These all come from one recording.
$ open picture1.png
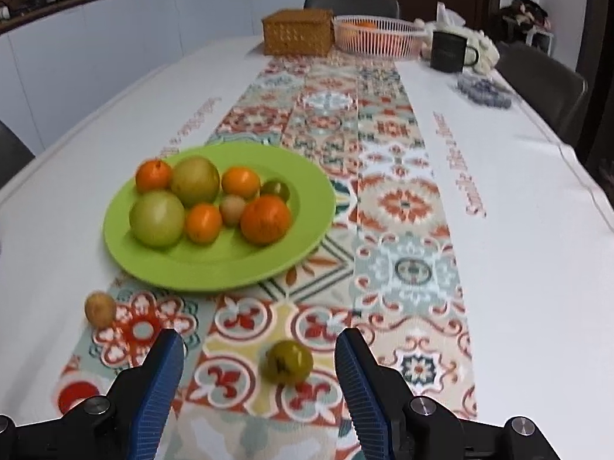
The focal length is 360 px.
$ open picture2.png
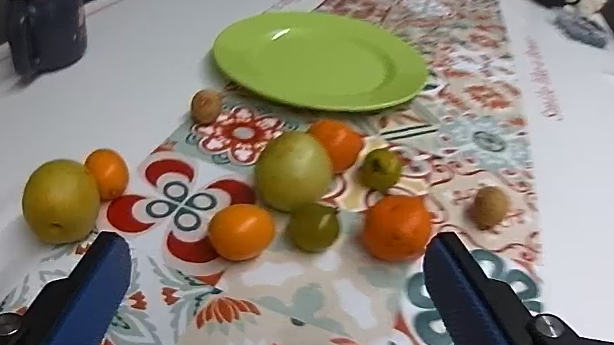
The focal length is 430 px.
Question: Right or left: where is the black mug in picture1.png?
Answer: right

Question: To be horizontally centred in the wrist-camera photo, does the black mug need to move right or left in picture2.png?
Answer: right

